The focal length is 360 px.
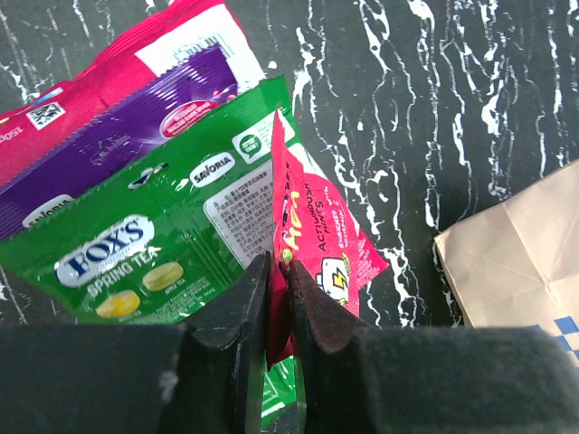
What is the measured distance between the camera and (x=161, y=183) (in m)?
0.15

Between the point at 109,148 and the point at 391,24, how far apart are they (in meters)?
0.26

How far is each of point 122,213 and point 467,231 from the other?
0.983 feet

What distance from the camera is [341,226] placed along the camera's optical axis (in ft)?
0.59

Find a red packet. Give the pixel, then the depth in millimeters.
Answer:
[317, 244], 159 millimeters

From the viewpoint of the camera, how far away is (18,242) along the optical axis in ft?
0.48

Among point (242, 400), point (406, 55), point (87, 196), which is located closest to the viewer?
point (242, 400)

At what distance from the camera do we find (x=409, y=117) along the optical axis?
1.051 ft

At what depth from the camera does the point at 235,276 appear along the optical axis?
168 mm

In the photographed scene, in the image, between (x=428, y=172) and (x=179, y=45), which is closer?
(x=179, y=45)

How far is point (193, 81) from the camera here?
15.1cm

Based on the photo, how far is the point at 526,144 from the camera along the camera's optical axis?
15.87 inches

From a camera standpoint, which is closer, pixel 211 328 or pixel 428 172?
pixel 211 328

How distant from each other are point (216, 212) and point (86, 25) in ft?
0.47

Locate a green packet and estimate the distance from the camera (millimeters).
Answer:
(154, 252), 159 millimeters

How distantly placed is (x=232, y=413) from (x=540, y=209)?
0.31 meters

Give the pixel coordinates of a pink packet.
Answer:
(136, 53)

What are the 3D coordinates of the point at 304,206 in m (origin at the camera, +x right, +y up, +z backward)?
(0.010, 0.006, -0.160)

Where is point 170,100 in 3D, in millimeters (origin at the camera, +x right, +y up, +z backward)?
(-48, 50, -150)

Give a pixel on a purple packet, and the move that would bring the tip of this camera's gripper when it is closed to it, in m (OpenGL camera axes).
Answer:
(136, 117), offset (-0.059, 0.061, 0.003)

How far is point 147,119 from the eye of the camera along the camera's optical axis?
0.15 meters
